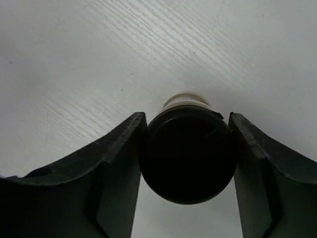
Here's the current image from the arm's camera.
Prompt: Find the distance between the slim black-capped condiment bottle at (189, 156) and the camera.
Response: 11.4 centimeters.

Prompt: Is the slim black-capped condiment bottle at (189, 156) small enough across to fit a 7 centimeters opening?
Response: Yes

